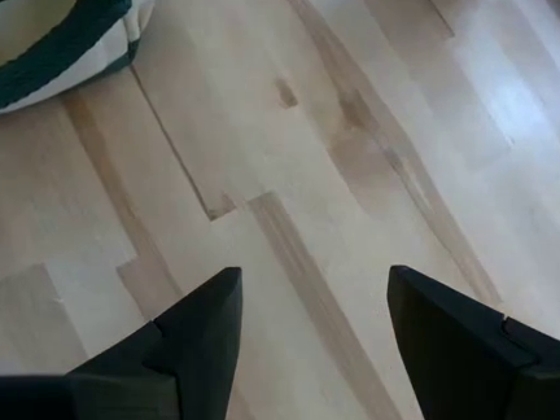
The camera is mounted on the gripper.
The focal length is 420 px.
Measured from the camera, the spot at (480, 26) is 33.0 cm away.
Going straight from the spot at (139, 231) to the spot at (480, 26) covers 29.8 cm.
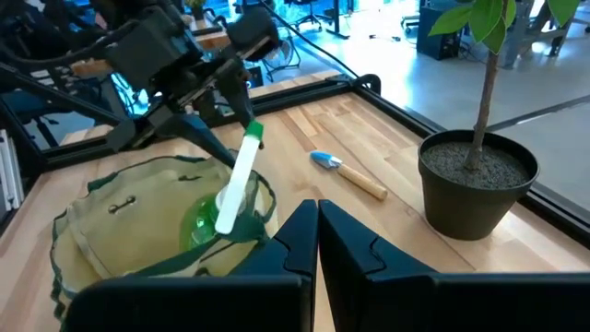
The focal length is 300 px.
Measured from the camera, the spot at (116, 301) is 3.4 cm away.
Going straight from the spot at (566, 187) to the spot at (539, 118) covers 77.9 cm.
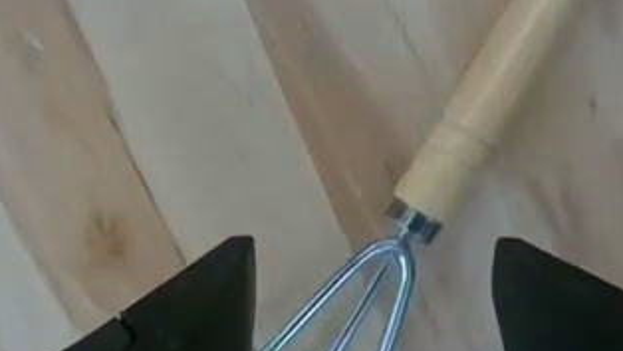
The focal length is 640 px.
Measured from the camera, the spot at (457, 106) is 17.9 cm away.
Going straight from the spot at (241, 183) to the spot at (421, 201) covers 5.3 cm.
